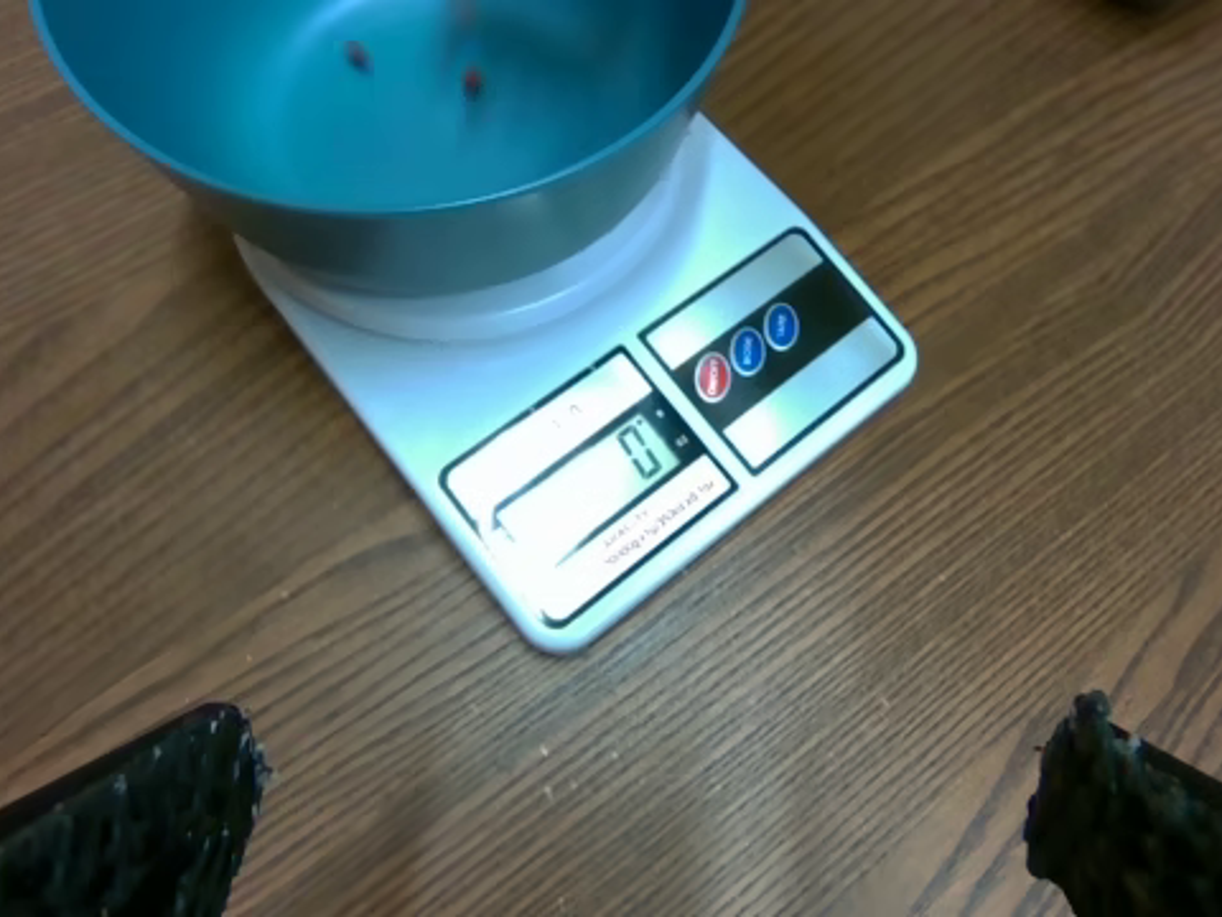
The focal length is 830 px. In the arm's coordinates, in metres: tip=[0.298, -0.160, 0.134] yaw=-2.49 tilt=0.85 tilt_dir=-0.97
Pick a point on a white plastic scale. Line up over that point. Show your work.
White plastic scale: at (594, 434)
Where the gripper would land: (627, 780)
Offset right in the image: about -0.013 m
Offset up in the image: about 0.094 m
Image right, in the arm's axes = (cos(yaw), sin(yaw)) = (cos(-2.49), sin(-2.49)) = (-0.795, -0.606)
Image up, in the arm's axes = (-sin(yaw), cos(yaw)) = (0.606, -0.795)
Move = offset right * image right + offset up * image up = -0.013 * (-0.795, -0.606) + 0.094 * (0.606, -0.795) = (0.067, -0.067) m
Goal = tip + move = (0.298, -0.160) + (0.067, -0.067) = (0.365, -0.227) m
Length of the move = sqrt(0.067^2 + (-0.067)^2) = 0.095 m
Lined up before moving (within 0.02 m)? 0.095 >= 0.02, so no
